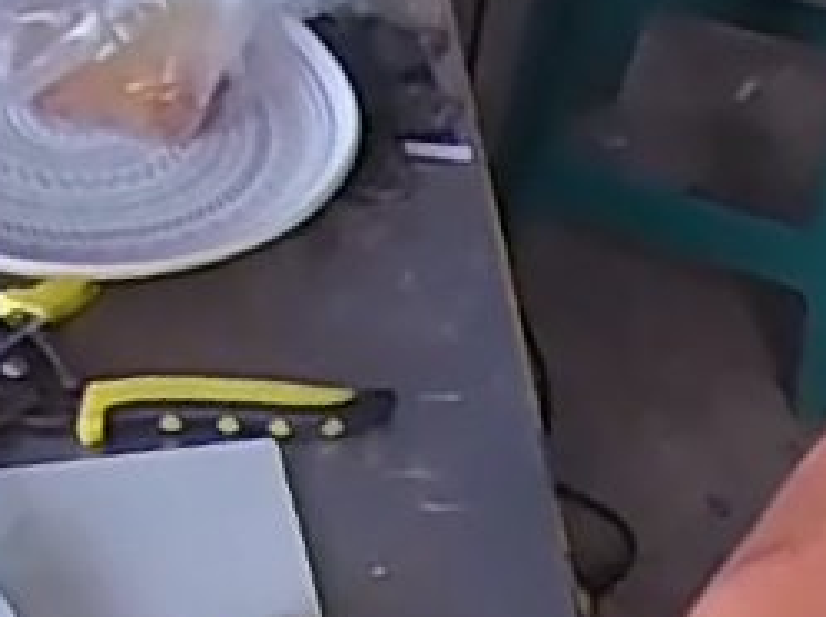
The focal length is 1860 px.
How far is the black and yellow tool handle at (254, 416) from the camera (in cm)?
61.0
